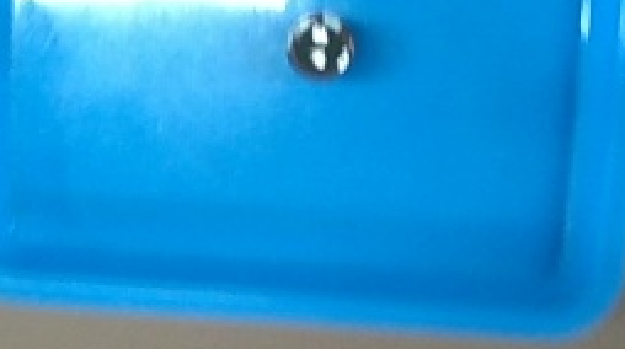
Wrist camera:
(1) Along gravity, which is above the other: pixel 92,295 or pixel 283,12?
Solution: pixel 92,295
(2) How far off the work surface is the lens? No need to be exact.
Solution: 48 cm
